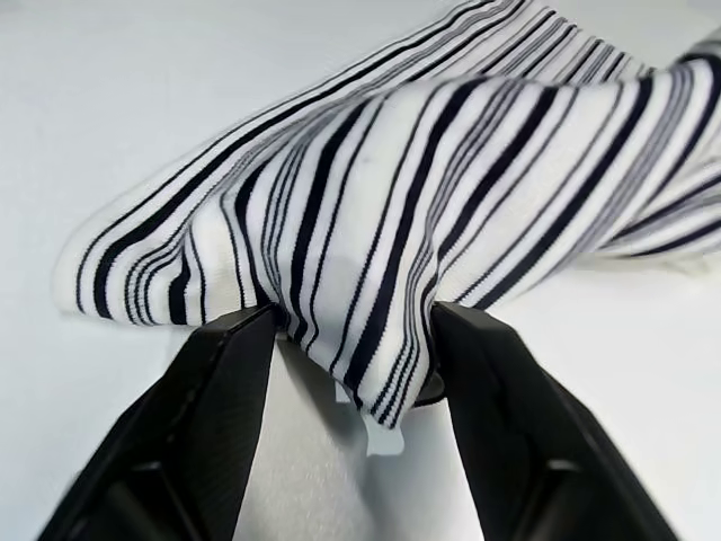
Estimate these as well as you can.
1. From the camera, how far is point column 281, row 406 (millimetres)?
99 mm
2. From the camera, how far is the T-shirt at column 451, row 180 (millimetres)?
96 mm
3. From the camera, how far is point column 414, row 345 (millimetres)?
87 mm
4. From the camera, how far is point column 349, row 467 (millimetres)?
94 mm
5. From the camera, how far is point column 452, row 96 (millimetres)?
96 mm
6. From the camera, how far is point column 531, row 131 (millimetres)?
96 mm
